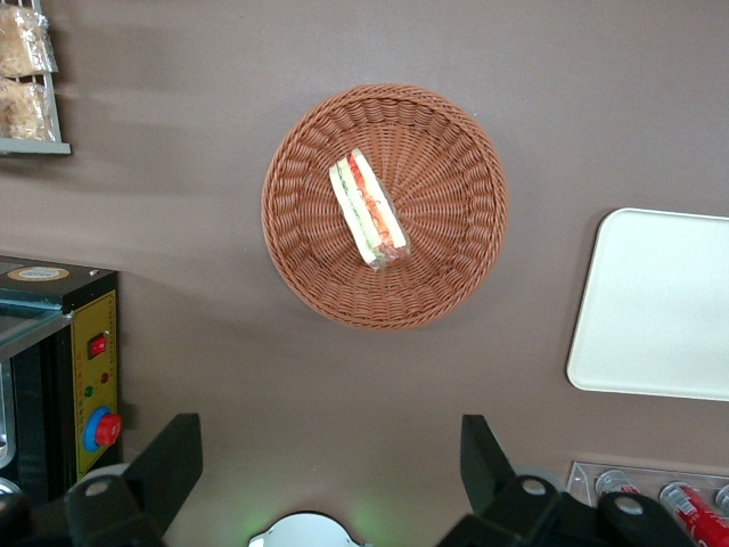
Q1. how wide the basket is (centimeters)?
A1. 29.1cm

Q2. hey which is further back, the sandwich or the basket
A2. the basket

